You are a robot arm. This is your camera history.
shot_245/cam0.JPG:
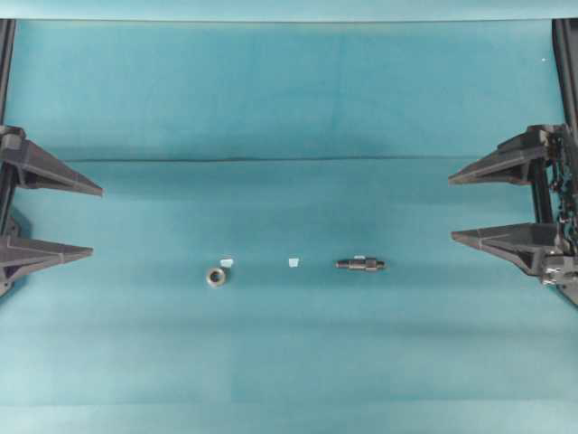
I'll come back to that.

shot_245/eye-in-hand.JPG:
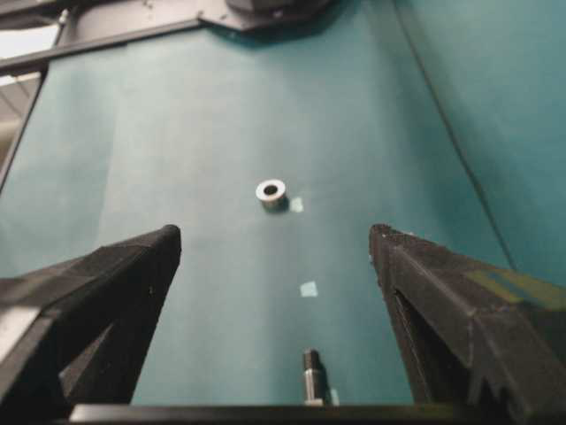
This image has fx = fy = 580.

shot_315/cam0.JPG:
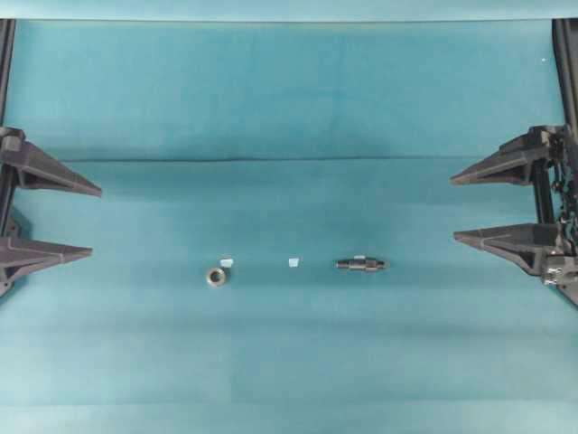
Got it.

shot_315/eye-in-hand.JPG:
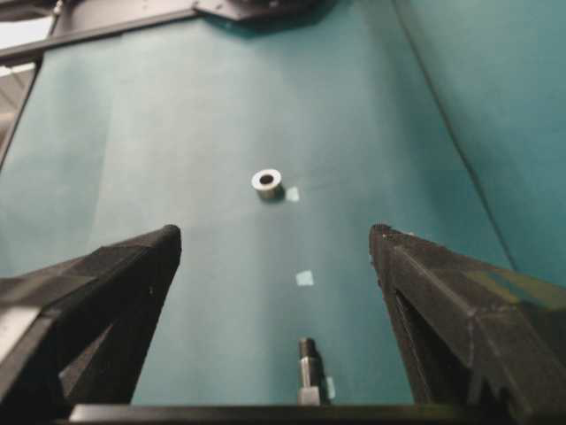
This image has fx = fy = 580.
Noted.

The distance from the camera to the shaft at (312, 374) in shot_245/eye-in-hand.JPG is 0.376 m.
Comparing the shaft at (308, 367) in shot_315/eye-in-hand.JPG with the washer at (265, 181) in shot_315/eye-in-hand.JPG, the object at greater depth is the washer.
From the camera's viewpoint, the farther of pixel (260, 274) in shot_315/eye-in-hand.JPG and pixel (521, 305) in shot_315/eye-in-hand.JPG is pixel (260, 274) in shot_315/eye-in-hand.JPG.
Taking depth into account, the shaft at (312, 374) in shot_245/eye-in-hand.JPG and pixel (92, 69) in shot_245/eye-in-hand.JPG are 0.494 m apart.
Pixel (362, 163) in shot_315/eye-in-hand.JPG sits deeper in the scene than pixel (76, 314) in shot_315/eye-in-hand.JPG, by 0.413 m.
